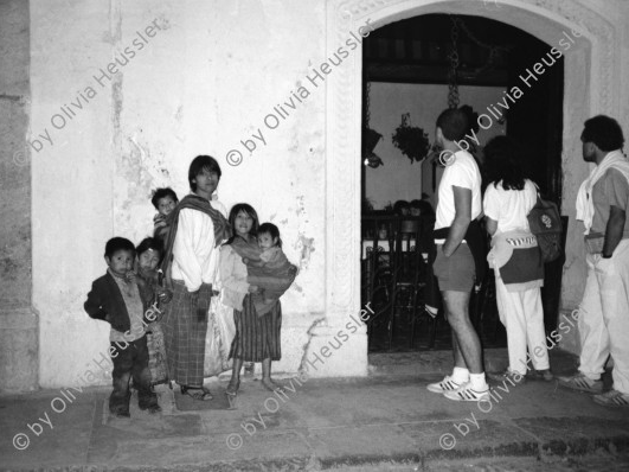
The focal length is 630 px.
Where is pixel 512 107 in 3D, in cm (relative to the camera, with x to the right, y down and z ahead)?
(230, -149, 739)

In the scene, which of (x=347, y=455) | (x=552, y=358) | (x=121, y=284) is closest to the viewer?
(x=347, y=455)

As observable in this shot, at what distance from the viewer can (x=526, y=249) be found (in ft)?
16.9

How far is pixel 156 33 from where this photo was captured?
513cm

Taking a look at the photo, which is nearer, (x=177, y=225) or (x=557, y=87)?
(x=177, y=225)

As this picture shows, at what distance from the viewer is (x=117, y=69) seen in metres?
5.05

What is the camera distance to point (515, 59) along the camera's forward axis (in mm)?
7297

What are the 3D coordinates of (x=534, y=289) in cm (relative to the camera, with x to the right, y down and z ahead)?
(181, 44, 524)

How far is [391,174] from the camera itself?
13919mm

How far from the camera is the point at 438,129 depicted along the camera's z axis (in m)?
4.88

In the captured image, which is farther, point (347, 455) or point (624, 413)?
point (624, 413)

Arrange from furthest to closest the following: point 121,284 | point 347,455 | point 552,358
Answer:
point 552,358
point 121,284
point 347,455

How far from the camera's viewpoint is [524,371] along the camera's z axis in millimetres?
5289

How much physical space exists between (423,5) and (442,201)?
202 cm

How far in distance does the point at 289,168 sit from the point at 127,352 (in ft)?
6.65

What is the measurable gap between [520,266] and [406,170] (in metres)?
9.03

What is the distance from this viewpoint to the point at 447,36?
10.2 metres

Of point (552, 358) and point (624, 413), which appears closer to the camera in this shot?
point (624, 413)

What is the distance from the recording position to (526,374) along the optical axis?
5510 millimetres

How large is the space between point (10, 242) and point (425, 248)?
382 centimetres

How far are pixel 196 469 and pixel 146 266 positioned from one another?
170cm

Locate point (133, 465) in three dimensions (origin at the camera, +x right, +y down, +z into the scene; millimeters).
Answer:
(-1056, 1335, 3661)

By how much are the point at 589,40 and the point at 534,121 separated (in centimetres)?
103
